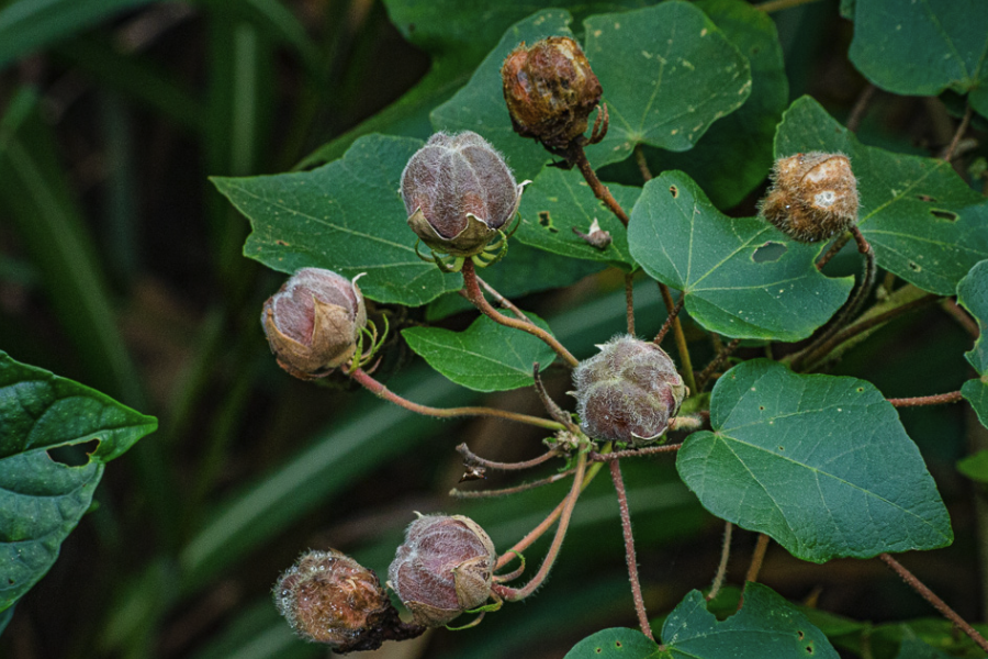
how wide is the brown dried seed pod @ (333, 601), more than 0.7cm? yes
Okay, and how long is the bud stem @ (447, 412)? 4.4cm
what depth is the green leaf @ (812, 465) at 18.4cm
